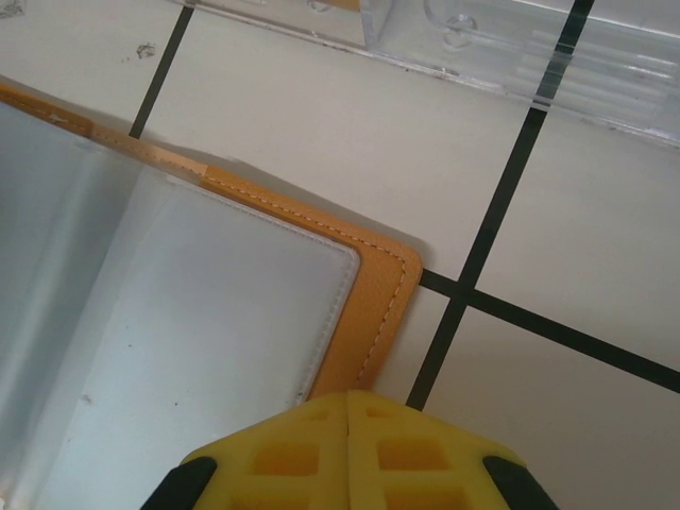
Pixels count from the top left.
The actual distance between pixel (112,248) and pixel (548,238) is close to 10.6 centimetres.
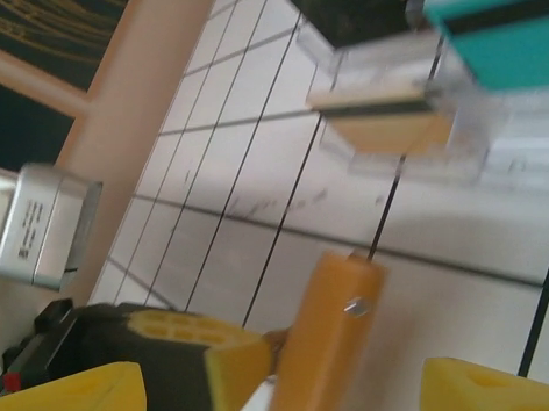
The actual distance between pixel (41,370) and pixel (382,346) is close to 16.2 centimetres.
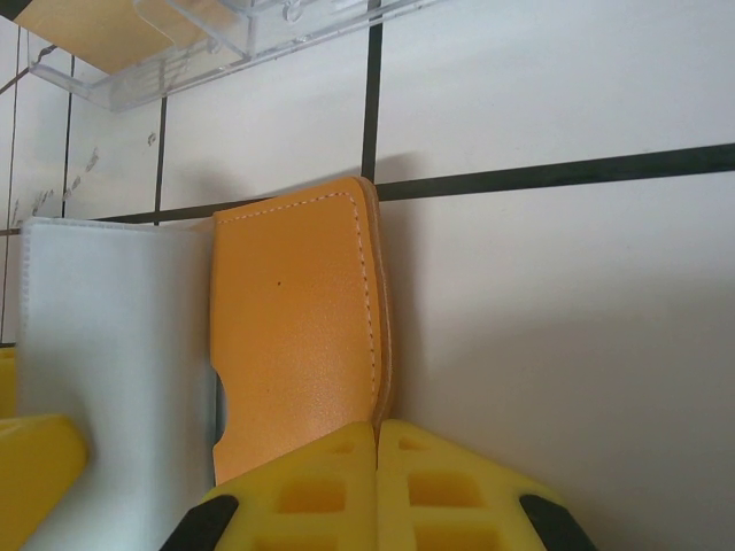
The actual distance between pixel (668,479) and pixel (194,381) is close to 10.5 centimetres.
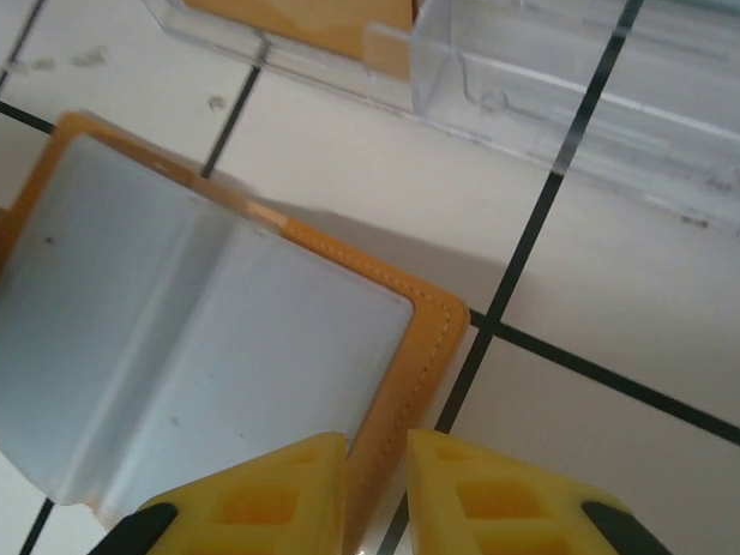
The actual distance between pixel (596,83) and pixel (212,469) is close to 14.6 centimetres.
